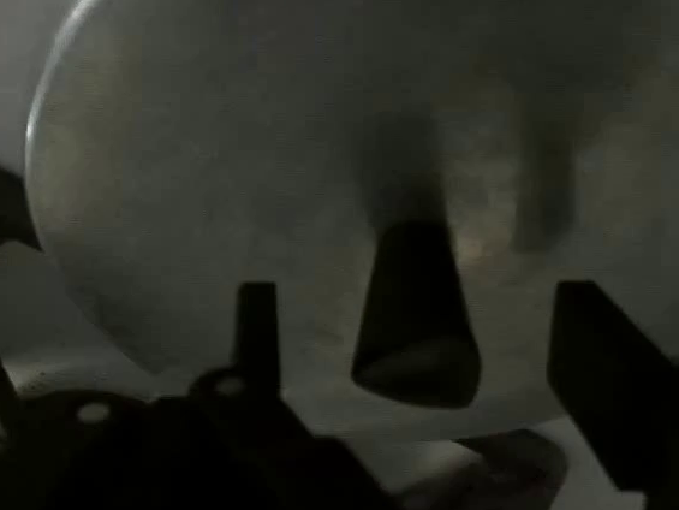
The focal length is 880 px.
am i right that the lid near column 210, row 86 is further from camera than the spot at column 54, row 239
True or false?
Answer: false
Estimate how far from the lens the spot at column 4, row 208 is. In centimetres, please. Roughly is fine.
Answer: approx. 20 cm
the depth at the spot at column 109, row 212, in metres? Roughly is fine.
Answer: approx. 0.17 m
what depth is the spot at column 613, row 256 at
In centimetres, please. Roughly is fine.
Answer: approx. 18 cm
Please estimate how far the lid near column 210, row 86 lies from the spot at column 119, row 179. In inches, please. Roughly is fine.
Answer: approx. 1 in
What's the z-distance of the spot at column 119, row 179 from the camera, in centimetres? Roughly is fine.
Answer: approx. 16 cm
